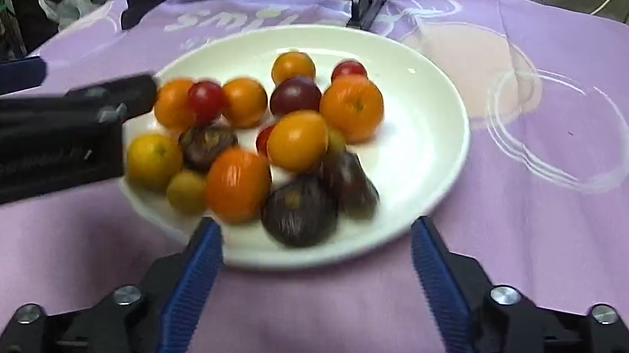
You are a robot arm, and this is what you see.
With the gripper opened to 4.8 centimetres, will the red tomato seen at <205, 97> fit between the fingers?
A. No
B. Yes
B.
